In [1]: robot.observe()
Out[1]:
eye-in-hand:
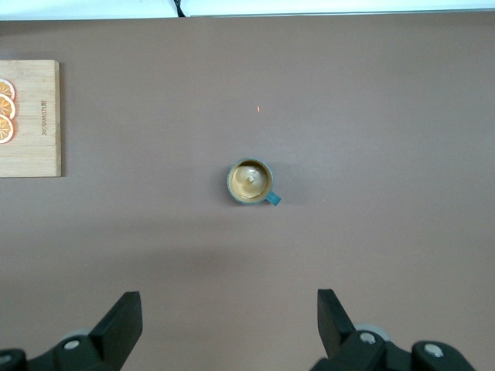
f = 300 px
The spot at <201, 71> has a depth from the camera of 62.4 centimeters.
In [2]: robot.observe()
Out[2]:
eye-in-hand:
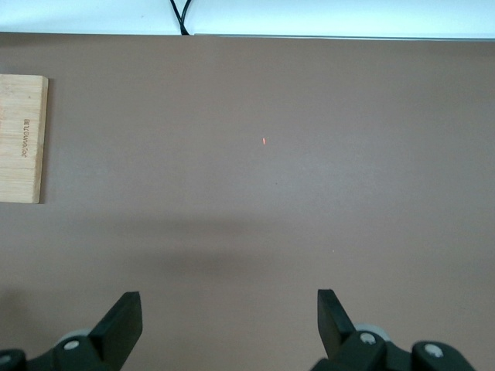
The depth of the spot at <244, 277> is 54.0 centimeters.
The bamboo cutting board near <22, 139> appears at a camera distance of 55.3 centimeters.
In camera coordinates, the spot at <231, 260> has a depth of 54.3 centimeters.
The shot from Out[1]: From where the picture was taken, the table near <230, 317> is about 63.4 centimeters away.
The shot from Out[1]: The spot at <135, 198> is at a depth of 63.0 centimeters.
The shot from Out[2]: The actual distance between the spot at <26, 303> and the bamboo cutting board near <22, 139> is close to 30.9 centimeters.
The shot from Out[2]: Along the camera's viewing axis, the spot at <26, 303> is 55.7 centimeters out.
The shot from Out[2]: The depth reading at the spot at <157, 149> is 55.6 centimeters.
